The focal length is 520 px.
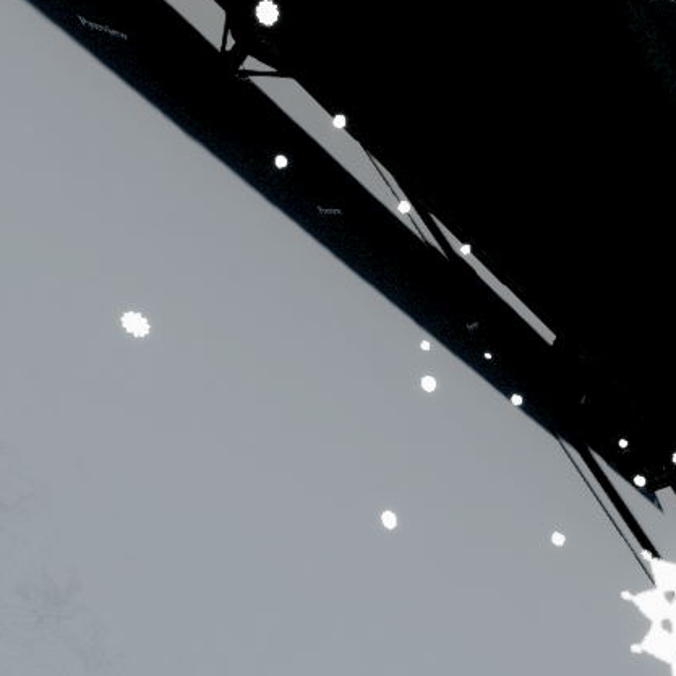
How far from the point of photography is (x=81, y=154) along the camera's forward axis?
453 centimetres

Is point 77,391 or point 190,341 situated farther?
point 190,341

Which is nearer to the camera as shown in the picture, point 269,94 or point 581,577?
point 581,577

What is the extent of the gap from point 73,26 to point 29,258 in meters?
3.40

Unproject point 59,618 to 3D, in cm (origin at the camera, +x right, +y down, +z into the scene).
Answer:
(-143, 143, 262)

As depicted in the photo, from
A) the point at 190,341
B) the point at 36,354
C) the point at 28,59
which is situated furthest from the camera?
the point at 28,59

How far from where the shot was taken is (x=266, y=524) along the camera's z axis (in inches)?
156

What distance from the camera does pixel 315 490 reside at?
4.51 m

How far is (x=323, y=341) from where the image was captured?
19.0 feet

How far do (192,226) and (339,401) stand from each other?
7.67 feet

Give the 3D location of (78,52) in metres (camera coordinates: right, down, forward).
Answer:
(-2.72, -2.99, 5.27)

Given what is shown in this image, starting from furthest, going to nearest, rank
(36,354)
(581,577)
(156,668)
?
(581,577), (36,354), (156,668)

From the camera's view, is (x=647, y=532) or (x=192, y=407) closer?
(x=192, y=407)

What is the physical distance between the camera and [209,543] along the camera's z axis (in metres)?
3.53

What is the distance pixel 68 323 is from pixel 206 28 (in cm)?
648

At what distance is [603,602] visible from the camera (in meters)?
7.54

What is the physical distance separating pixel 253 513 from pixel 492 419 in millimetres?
5086

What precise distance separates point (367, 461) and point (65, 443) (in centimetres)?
293

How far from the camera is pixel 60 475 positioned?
9.96ft

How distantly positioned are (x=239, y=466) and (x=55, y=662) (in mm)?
1745

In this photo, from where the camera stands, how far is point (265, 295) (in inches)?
214

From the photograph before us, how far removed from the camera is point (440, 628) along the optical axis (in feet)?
15.7

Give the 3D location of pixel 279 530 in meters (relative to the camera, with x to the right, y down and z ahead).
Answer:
(-0.46, 1.48, 4.01)
